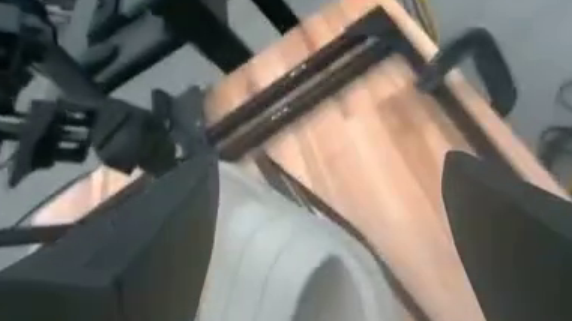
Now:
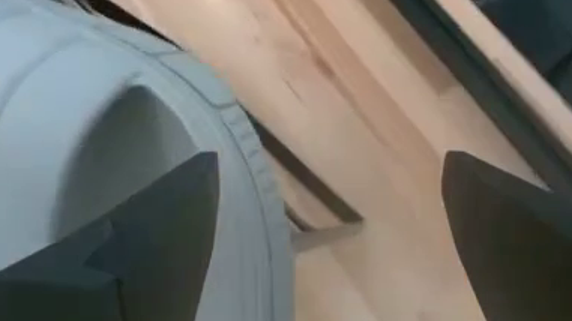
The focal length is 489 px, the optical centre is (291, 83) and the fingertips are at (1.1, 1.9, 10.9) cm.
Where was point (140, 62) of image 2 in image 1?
[337, 243]
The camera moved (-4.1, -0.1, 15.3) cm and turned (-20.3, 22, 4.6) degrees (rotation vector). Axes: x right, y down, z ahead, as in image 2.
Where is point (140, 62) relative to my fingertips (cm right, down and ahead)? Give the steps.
In image 1: (337, 243)
Lens distortion: small, but there's too little parallax to triangulate reliably
Depth ≈ 13.4 cm
Right of the camera = (x - centre x) × depth / focal length = (140 - 291) × 13.4 / 489 = -4.1 cm
Down from the camera = (y - centre y) × depth / focal length = (62 - 83) × 13.4 / 489 = -0.6 cm
From the fingertips = (right, down, depth) - fingertips = (-4.1, -0.6, 13.4) - (1.1, 1.9, 10.9) = (-5.2, -2.5, 2.5) cm
Between the fingers? no
